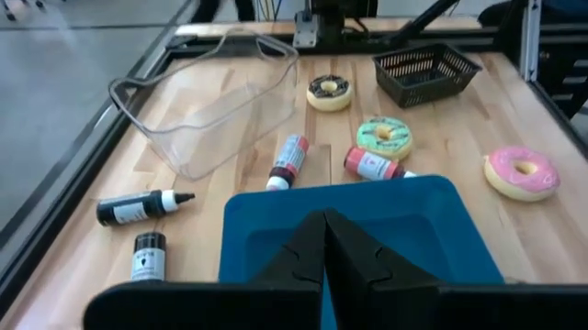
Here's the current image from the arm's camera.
For alignment with the bottle at pixel (285,170), what lateral step should the arm take (centimetres)?
Left: 2.7 centimetres.
quick check: the white label at pixel (148,257) left or right of the tool tip
Left.
how far is the white label at pixel (148,257) in front of gripper along the direction its pointing
[centimetres]
17.9 centimetres.
Is the bottle at pixel (285,170) still farther away than 20 centimetres along the line the tool tip is pointing? Yes or no?
Yes.
